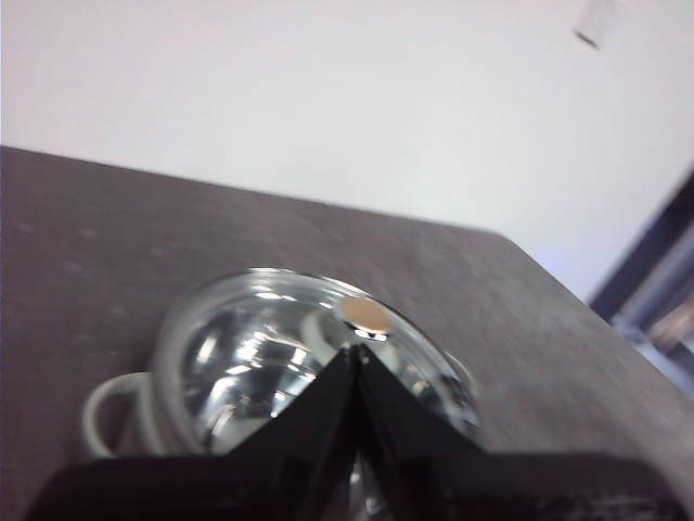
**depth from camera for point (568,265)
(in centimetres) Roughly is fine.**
around 149 centimetres

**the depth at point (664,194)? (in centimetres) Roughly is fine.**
around 145 centimetres

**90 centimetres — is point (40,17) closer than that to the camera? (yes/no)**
yes

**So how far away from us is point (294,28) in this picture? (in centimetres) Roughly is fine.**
around 76 centimetres

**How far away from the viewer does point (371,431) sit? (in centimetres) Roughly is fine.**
around 10 centimetres

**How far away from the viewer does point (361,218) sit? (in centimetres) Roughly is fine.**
around 95 centimetres

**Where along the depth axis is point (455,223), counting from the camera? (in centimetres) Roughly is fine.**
around 118 centimetres

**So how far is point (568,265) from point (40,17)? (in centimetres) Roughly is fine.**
around 139 centimetres

